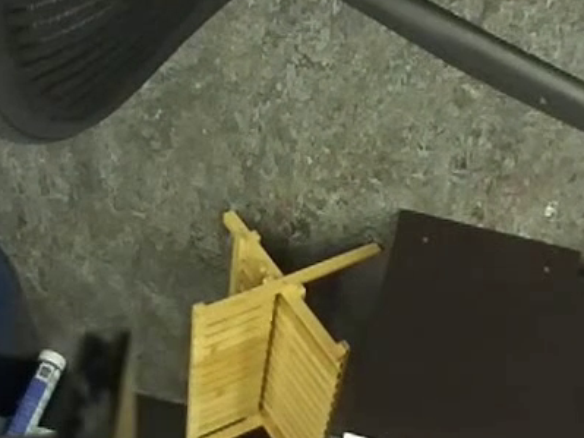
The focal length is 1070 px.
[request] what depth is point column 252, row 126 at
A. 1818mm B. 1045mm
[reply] A. 1818mm
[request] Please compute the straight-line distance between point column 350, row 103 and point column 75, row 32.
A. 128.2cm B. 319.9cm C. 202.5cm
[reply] A. 128.2cm
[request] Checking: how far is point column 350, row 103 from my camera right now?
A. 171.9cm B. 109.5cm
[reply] A. 171.9cm
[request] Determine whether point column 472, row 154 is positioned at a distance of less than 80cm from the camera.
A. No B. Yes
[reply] A. No
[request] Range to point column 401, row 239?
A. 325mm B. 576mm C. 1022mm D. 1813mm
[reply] D. 1813mm
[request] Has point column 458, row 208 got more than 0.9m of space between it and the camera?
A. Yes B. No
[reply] A. Yes
